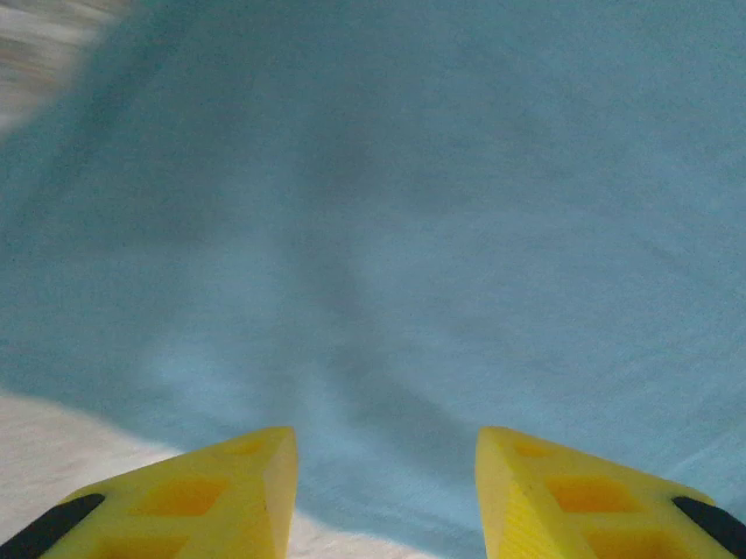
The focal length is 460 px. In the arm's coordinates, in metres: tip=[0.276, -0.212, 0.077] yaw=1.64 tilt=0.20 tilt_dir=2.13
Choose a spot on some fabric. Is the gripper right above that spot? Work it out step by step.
Fabric: pixel (384, 233)
Spot straight below the gripper: (350, 321)
Offset right in the picture ≈ 0.011 m
Offset up in the picture ≈ 0.029 m
Picture right, in the arm's axes = (cos(yaw), sin(yaw)) = (cos(1.64), sin(1.64)) = (-0.069, 0.998)
Picture up, in the arm's axes = (-sin(yaw), cos(yaw)) = (-0.998, -0.069)
Move = offset right × picture right + offset up × picture up = 0.011 × (-0.069, 0.998) + 0.029 × (-0.998, -0.069) = (-0.030, 0.009) m
Goal = tip + move = (0.276, -0.212) + (-0.030, 0.009) = (0.246, -0.203) m
Distance to move = √((-0.030)² + 0.009²) = 0.031 m
Lined up (within 0.02 m)? 0.031 ≥ 0.02, so no
